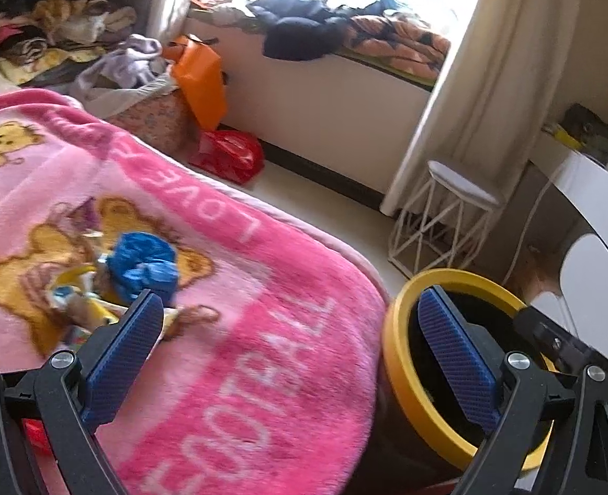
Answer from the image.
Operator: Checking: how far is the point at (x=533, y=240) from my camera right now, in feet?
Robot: 4.0
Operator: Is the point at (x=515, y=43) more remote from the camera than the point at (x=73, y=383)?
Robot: yes
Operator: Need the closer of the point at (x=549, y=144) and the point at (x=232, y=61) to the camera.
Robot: point at (x=549, y=144)
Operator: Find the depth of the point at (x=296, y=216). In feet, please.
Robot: 4.5
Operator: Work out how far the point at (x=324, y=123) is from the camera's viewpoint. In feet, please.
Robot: 4.8
